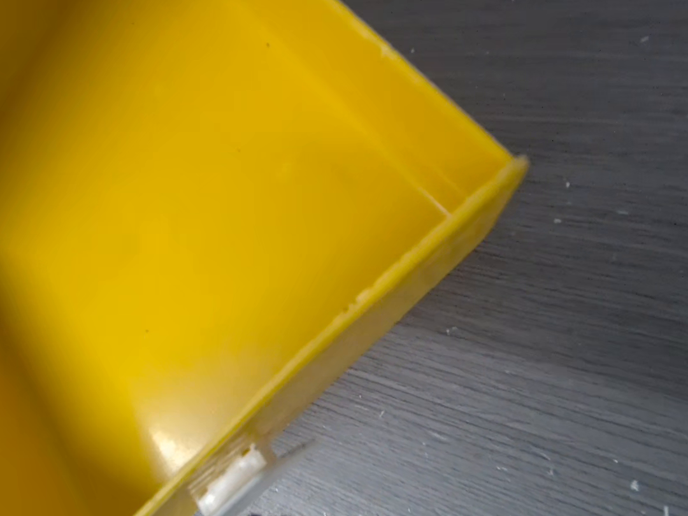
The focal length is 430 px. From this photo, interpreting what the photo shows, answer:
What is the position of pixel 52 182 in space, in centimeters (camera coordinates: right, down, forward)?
(-12.0, -2.9, 16.3)

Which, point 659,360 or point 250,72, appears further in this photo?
point 659,360

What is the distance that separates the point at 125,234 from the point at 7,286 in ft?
0.217

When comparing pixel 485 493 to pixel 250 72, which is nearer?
pixel 250 72

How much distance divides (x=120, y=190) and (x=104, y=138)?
0.066 feet

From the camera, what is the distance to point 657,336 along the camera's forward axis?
0.176 metres

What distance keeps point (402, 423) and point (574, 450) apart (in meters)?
0.065

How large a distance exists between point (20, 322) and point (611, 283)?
0.242 meters

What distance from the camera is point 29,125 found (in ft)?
0.538

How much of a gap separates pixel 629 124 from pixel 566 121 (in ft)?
0.070

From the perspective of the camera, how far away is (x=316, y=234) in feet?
0.479

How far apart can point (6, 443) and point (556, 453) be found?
21.7cm

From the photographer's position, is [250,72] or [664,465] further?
[664,465]

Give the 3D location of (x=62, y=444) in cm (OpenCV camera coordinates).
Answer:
(-11.7, 7.3, 15.8)

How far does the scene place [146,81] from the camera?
0.504 feet

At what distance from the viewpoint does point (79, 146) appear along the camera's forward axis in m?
0.160

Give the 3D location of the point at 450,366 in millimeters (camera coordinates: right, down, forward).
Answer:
(45, 45, 194)

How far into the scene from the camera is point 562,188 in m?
0.193

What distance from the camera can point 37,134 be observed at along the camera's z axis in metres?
0.163

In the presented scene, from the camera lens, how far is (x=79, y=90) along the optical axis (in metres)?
0.159

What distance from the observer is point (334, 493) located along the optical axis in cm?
20.0
